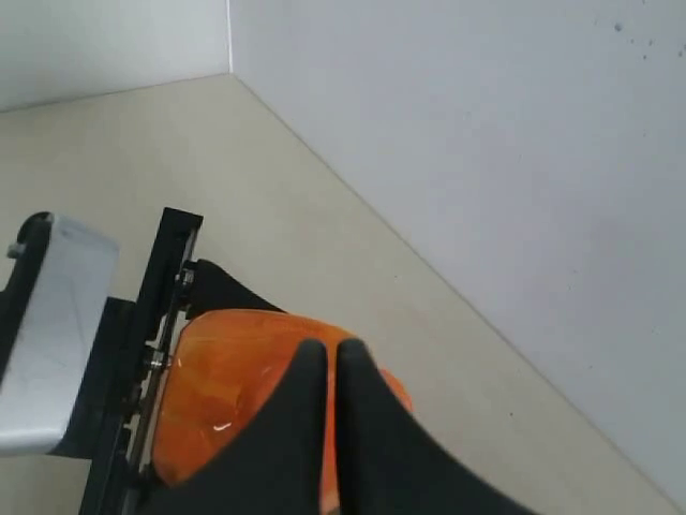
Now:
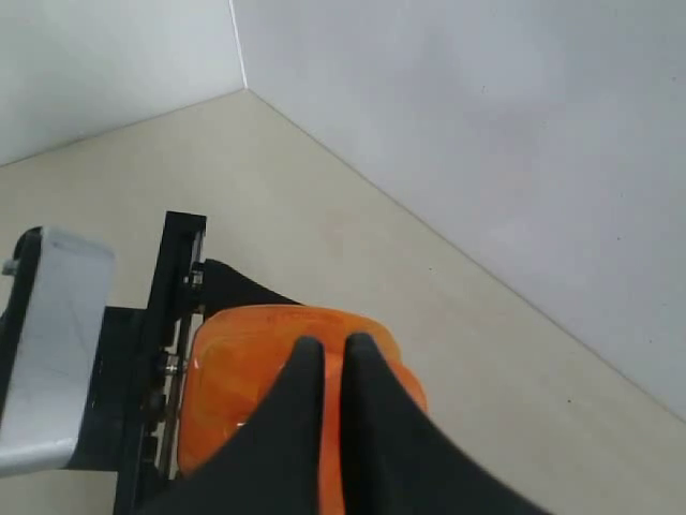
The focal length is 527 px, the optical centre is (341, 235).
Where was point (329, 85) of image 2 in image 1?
[319, 88]
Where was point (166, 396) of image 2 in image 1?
[143, 390]
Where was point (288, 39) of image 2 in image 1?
[284, 35]
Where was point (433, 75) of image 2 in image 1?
[426, 98]
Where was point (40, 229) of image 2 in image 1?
[47, 214]
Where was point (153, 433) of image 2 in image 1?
[127, 426]
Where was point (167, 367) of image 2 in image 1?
[152, 362]
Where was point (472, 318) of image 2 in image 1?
[433, 335]
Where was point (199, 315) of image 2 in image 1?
[183, 313]
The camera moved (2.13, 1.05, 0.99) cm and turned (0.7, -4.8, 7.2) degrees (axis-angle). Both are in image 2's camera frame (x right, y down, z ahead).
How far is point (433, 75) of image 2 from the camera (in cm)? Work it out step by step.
Match in image 1: (426, 98)
Lens distortion: small
Corrected for the turn = (426, 98) rotated by (-0.7, 4.8, -7.2) degrees = (454, 90)
Shift in x = 454 − 433 = 21 px
Pixels from centre = 454 − 341 = 113 px
Depth = (focal length × move right − pixels from centre × move ahead) / shift = (527 × 2.13 − 113 × 0.99) / 21 = (1122.51 − 111.87) / 21 = 1010.64 / 21 = 48.1 cm
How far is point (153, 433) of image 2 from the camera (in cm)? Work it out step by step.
Match in image 1: (127, 426)
Lens distortion: small
Corrected for the turn = (127, 426) rotated by (-0.7, 4.8, -7.2) degrees = (201, 450)
Shift in x = 201 − 153 = 48 px
Pixels from centre = 201 − 341 = -140 px
Depth = (focal length × move right − pixels from centre × move ahead) / shift = (527 × 2.13 − (-140) × 0.99) / 48 = (1122.51 − (-138.6)) / 48 = 1261.11 / 48 = 26.3 cm
